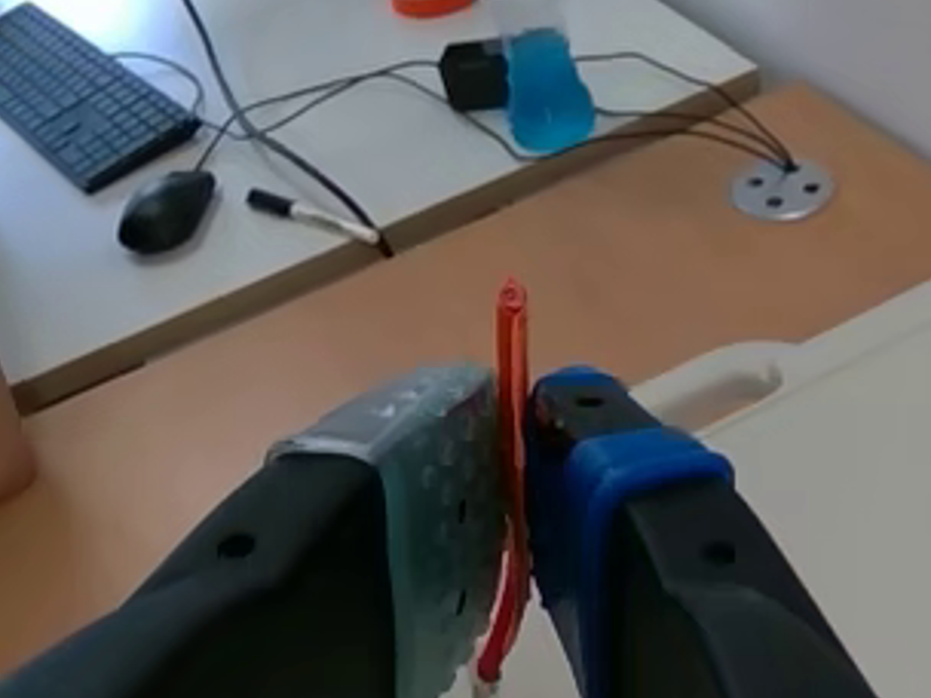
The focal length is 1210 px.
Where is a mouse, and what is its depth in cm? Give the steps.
Position in the image: (166, 209)
Edge pixels: (130, 248), (206, 173)
Size in pixels = √((206 − 130)² + (248 − 173)²) = 107 px
Real size ≈ 8.7 cm
Distance from the camera = focal length × real size / size in pixels = 1210 × 8.7 / 107 = 98.4 cm
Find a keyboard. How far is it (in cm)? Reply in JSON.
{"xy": [78, 108], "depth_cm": 107.7}
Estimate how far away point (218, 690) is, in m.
0.078
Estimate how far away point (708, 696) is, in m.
0.077
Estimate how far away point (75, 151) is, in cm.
102.6
